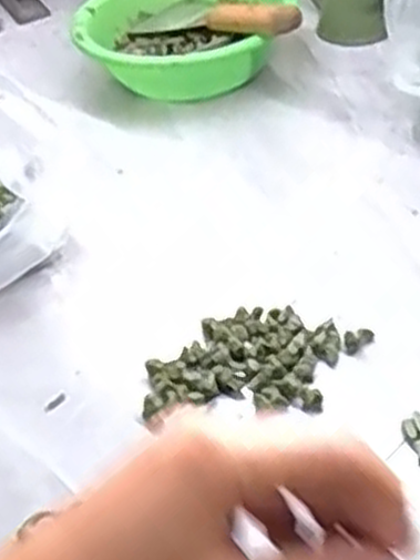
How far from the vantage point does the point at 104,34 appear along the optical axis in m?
0.880

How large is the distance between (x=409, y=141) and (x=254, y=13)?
17.5cm

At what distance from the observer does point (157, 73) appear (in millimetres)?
757

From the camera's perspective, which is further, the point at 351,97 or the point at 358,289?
the point at 351,97

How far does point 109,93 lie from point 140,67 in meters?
0.077

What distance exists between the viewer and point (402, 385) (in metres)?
0.512

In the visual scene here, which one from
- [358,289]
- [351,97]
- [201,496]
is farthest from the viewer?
[351,97]

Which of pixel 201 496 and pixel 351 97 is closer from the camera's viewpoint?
pixel 201 496

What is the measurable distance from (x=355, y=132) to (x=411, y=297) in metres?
0.199

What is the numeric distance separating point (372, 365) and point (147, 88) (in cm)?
36.9

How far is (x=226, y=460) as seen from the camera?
0.861ft

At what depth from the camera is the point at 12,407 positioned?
550 millimetres

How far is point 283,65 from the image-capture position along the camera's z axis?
924 millimetres

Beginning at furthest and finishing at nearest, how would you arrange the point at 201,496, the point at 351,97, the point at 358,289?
the point at 351,97, the point at 358,289, the point at 201,496

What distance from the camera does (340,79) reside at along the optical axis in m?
0.798

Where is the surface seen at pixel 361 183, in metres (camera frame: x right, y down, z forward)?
(0.116, -0.074, 0.670)

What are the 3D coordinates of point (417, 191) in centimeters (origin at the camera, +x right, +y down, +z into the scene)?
(15.8, -6.7, 66.2)

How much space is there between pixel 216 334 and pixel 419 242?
166 millimetres

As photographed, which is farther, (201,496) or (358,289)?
(358,289)

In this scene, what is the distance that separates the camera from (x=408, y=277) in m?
0.588

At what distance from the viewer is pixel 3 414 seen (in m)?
0.547

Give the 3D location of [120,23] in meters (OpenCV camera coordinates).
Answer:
(-0.089, -0.254, 0.887)

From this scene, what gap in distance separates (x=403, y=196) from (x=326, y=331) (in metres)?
0.162
